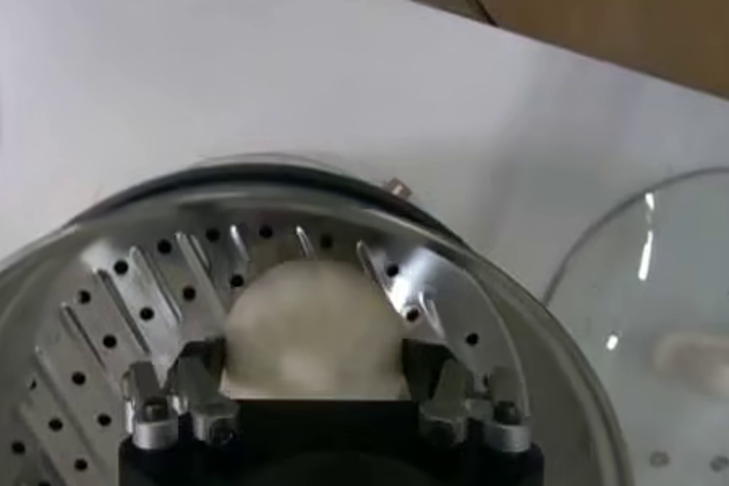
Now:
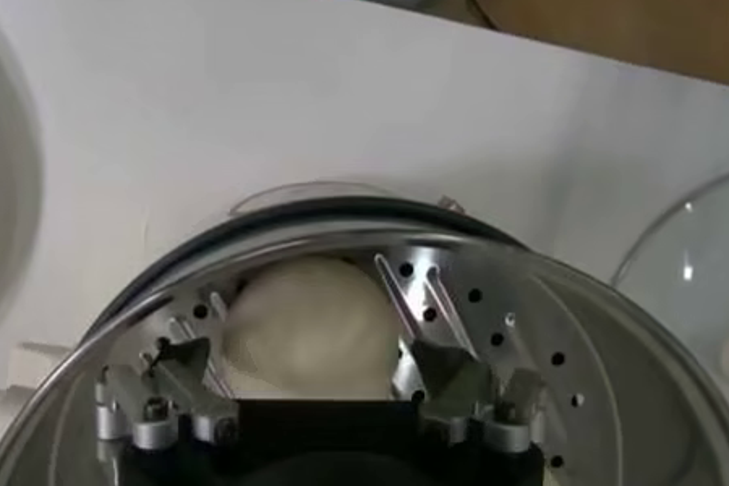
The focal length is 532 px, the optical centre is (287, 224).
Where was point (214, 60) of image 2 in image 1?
[172, 25]
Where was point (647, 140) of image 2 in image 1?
[602, 135]
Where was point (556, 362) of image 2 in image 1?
[471, 343]
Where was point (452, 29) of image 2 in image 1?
[414, 10]
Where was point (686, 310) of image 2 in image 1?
[629, 302]
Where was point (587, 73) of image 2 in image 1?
[547, 63]
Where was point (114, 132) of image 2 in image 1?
[68, 90]
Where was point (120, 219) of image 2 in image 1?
[71, 179]
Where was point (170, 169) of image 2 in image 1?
[123, 132]
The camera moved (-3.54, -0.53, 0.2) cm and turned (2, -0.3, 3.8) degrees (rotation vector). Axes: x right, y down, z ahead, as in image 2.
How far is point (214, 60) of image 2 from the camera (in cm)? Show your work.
In image 1: (172, 25)
Lens distortion: small
Corrected for the turn = (172, 25) rotated by (-2, 0.3, -3.8) degrees = (164, 54)
Parallax in x = 164 - 214 = -50 px
Pixels from centre = 164 - 287 = -123 px
Depth = (focal length * move right - pixels from centre * move ahead) / parallax = (532 * (-3.54) - (-123) * 0.2) / (-50) = (-1883.28 - (-24.6)) / (-50) = -1858.68 / (-50) = 37.2 cm
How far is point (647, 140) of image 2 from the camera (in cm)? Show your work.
In image 1: (602, 135)
Lens distortion: small
Corrected for the turn = (602, 135) rotated by (-2, 0.3, -3.8) degrees = (598, 133)
Parallax in x = 598 - 647 = -49 px
Pixels from centre = 598 - 287 = 311 px
Depth = (focal length * move right - pixels from centre * move ahead) / parallax = (532 * (-3.54) - 311 * 0.2) / (-49) = (-1883.28 - 62.2) / (-49) = -1945.48 / (-49) = 39.7 cm
